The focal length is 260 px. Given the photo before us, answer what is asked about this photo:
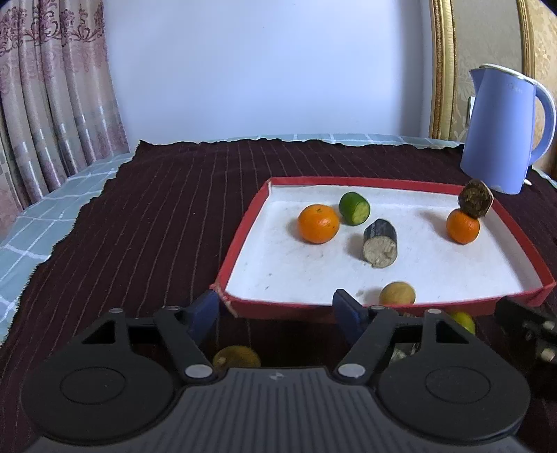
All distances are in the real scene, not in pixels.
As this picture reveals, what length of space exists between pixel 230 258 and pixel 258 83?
2.459 feet

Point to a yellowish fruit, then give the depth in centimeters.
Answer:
[398, 293], 17.3 centimeters

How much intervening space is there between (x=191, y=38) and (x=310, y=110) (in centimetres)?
50.0

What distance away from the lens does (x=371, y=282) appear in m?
0.217

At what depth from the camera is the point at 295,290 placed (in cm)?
21.9

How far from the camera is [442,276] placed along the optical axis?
209 millimetres

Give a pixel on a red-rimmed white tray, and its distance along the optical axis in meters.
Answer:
(240, 244), 0.236 meters

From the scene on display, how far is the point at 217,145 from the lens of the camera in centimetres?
57.5

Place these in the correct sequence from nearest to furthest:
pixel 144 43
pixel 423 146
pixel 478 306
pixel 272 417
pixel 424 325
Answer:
pixel 272 417 → pixel 424 325 → pixel 478 306 → pixel 423 146 → pixel 144 43

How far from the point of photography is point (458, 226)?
23.2 cm

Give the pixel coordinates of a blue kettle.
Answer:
(501, 132)

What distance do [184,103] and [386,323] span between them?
3.239 ft

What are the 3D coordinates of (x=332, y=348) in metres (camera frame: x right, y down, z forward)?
(0.040, 0.083, 0.171)

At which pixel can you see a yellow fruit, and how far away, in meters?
[237, 357], 0.151 meters

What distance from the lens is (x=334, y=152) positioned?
0.476 meters

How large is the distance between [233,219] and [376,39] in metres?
0.734

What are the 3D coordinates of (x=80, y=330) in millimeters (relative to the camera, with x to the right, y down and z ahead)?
(-185, 93, 182)

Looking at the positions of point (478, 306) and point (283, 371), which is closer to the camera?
point (283, 371)

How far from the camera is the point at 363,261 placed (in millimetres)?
238

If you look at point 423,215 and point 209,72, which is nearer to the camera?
point 423,215

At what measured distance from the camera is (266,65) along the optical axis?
0.719 metres
